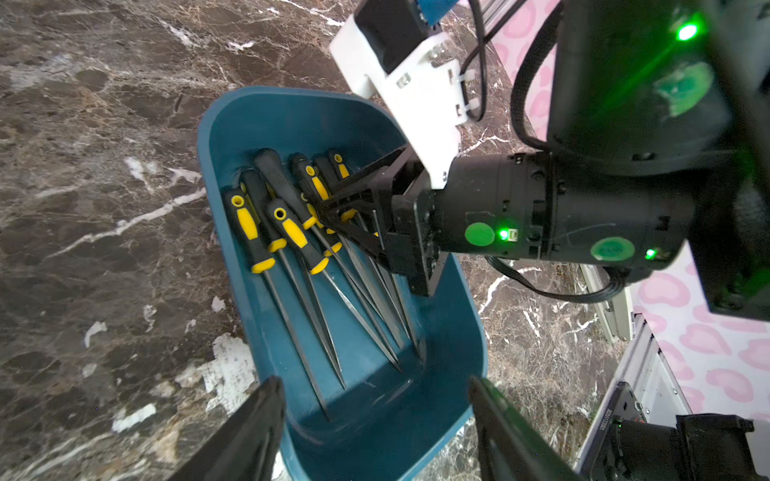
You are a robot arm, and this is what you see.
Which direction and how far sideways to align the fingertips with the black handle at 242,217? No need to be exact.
left: 0.10 metres

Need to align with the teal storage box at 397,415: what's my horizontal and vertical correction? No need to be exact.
right: 0.02 metres, down: 0.11 metres

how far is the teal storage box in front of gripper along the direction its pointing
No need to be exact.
0.06 metres

